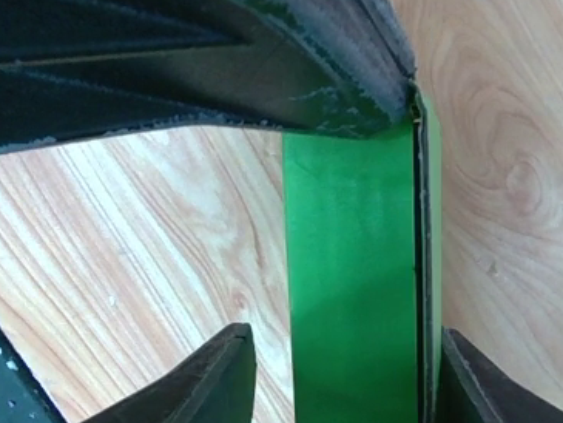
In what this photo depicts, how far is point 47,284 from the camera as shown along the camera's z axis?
217 millimetres

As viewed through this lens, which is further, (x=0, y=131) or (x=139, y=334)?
(x=139, y=334)

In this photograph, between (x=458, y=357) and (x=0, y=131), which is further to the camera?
(x=458, y=357)

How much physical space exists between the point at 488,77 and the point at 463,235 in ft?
0.15

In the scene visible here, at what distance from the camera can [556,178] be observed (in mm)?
186

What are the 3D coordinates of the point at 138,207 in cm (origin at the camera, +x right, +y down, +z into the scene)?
(-4.3, -0.1, 20.9)

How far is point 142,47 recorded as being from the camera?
0.07 meters

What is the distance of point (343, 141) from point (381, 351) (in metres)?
0.04

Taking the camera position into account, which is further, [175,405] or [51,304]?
[51,304]

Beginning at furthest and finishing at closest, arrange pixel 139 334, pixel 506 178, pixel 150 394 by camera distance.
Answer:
pixel 139 334 > pixel 506 178 > pixel 150 394

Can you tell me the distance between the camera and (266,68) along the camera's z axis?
74 millimetres

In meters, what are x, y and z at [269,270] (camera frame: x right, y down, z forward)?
(-0.003, 0.019, 0.204)

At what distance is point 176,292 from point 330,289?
104 millimetres

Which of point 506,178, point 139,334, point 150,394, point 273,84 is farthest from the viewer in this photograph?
point 139,334

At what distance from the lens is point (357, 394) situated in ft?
0.39

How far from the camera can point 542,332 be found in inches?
7.60

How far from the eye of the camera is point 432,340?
0.12 metres

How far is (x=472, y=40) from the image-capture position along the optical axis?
0.609ft

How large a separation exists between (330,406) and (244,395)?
0.082 feet

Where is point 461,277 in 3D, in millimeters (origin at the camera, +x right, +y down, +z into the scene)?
(55, 20, 195)

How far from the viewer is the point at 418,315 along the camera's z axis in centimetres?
11.4

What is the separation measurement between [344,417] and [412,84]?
61 mm

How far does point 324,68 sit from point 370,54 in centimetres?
1.1
